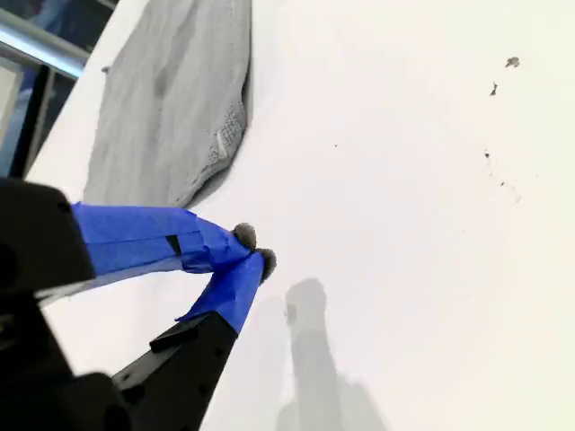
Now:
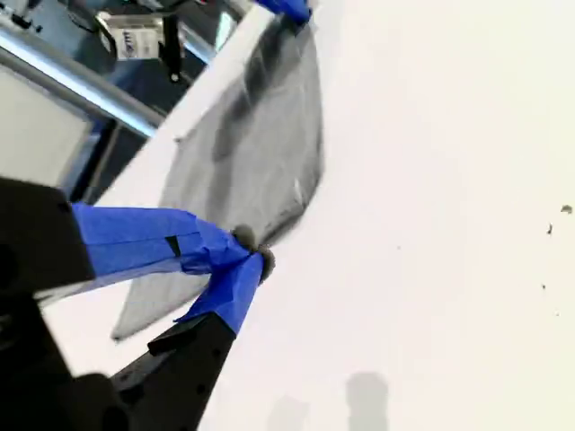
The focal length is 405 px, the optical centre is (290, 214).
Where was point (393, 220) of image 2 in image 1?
[327, 115]
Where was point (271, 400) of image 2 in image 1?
hidden
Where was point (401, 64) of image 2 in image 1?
out of view
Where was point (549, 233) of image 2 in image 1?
[492, 93]
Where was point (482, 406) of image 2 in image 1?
[425, 298]
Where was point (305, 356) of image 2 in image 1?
hidden
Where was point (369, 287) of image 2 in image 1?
[306, 193]
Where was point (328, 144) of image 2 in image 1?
[257, 44]
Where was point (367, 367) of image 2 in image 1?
[307, 278]
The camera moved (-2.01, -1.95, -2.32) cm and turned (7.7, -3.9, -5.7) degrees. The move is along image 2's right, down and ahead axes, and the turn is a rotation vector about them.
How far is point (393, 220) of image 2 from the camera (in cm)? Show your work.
In image 1: (327, 115)
Lens distortion: small
Corrected for the turn = (327, 115) rotated by (-7.7, 3.9, 5.7) degrees = (361, 176)
Parallax in y = 176 − 220 = -44 px
Pixels from centre = 176 − 214 = -38 px
Depth = (focal length × move down − pixels from centre × move ahead) / parallax = (405 × (-1.95) − (-38) × (-2.32)) / (-44) = (-789.75 − 88.16) / (-44) = -877.91 / (-44) = 20.0 cm
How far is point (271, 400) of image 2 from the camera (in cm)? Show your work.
In image 1: hidden, so can't triangulate
Depth ≈ 21.5 cm
